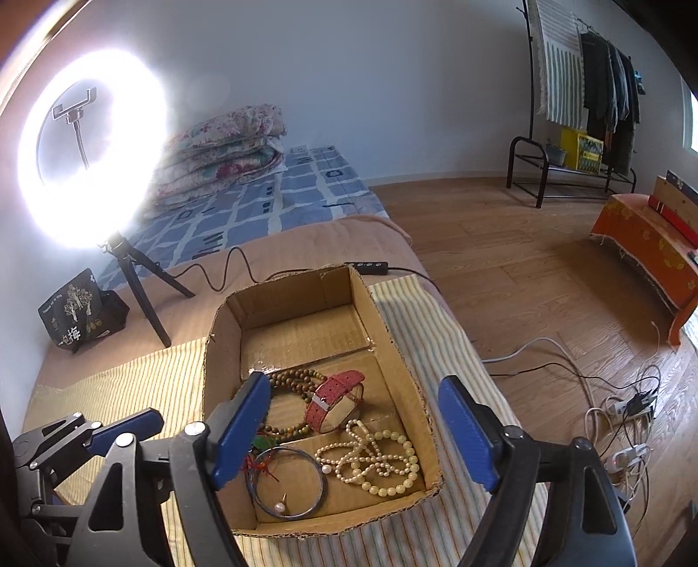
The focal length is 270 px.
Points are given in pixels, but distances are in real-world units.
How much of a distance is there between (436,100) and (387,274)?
4.948 ft

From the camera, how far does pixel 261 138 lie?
0.85 metres

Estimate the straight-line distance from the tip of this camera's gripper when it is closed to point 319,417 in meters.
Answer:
0.09

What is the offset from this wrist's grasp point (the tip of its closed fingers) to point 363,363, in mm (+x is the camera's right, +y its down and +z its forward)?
(12, 28, 154)

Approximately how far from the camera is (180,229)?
71.8 cm

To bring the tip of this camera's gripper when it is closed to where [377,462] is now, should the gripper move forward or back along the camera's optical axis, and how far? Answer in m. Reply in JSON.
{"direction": "forward", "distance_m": 0.073}

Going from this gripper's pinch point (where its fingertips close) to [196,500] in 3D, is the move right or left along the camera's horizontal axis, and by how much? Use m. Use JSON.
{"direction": "left", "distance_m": 0.042}

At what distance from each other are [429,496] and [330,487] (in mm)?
95

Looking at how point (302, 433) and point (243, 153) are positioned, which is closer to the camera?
point (302, 433)

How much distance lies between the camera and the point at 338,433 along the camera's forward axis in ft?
0.75

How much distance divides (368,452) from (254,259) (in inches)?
15.67

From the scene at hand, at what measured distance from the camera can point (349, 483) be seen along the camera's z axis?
193 mm

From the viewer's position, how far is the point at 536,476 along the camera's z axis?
1.93 inches

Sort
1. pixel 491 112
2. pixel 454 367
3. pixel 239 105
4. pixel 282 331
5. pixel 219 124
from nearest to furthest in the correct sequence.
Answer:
pixel 454 367 → pixel 282 331 → pixel 219 124 → pixel 239 105 → pixel 491 112

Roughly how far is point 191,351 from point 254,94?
142.8 cm

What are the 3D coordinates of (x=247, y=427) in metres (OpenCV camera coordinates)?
(-0.040, 0.048, 0.091)

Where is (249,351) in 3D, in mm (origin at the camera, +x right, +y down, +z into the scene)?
(-124, 59, 308)

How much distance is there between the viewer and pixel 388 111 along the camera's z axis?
4.137 feet

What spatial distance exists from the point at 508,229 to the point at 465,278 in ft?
1.54

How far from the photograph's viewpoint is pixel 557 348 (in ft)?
1.97

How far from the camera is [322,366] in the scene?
0.936 ft

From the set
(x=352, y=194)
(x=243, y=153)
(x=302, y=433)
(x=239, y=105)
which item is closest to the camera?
(x=302, y=433)

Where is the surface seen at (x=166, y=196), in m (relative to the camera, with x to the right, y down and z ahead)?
(-0.788, -0.457, 0.881)

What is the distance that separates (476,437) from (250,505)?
0.21 meters

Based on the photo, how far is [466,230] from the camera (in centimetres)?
108.6

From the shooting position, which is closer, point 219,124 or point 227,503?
point 227,503

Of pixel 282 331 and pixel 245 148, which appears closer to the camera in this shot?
pixel 282 331
